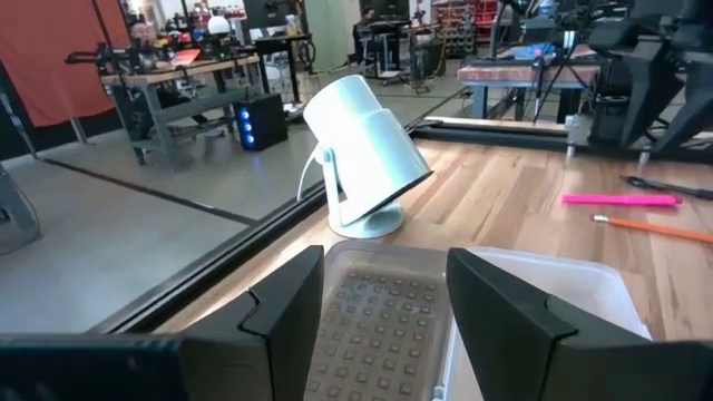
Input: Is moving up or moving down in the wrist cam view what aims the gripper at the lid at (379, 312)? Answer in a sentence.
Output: Per the wrist feed, pointing the jaws at the lid at (379, 312) needs a move down.
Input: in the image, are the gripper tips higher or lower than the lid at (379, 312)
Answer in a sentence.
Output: In the image, the gripper tips appear higher than the lid at (379, 312).
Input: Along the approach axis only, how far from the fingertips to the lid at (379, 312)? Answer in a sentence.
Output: Projected onto the approach axis, the distance from the fingertips to the lid at (379, 312) comes to 18.7cm.
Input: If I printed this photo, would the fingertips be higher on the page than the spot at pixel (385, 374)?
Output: Yes.
